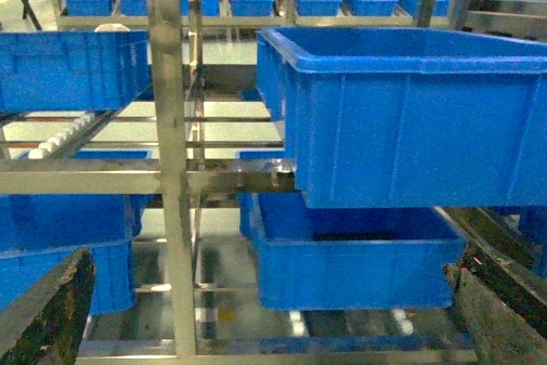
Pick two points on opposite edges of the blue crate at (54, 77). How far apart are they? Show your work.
Real size: about 15.8 cm
Endpoints: (54, 31), (55, 109)
Size in pixels = sqrt((55 - 54)^2 + (109 - 31)^2) = 78 px
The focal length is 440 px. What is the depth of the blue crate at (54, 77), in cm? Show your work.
Distance = focal length * real size / size in pixels = 440 * 15.8 / 78 = 89.1 cm
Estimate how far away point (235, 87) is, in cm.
129.1
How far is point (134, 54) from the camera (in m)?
1.053
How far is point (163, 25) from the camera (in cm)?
55.1
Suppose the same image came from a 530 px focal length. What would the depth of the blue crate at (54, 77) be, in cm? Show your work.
Distance = focal length * real size / size in pixels = 530 * 15.8 / 78 = 107.4 cm
